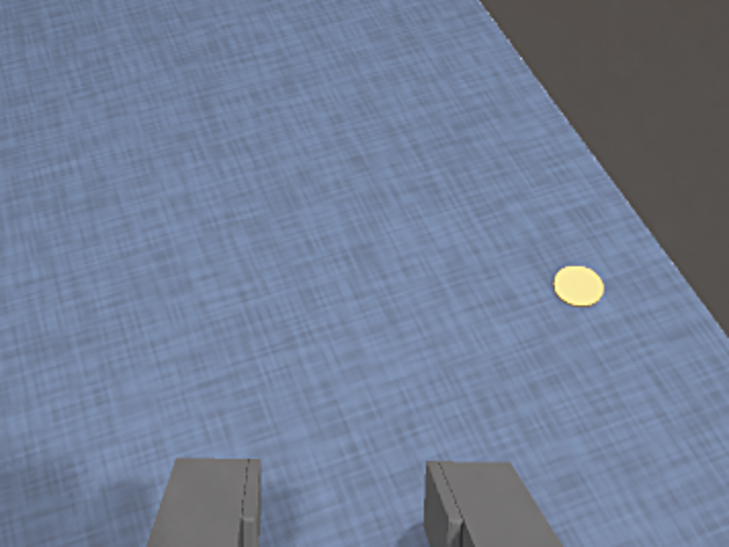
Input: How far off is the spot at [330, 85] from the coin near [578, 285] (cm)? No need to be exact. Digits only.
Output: 15
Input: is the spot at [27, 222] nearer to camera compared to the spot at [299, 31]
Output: yep
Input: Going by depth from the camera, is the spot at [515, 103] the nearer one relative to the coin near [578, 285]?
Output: nope
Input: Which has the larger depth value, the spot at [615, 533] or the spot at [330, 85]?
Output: spot at [330, 85]
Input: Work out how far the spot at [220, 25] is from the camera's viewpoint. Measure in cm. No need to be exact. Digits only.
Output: 48
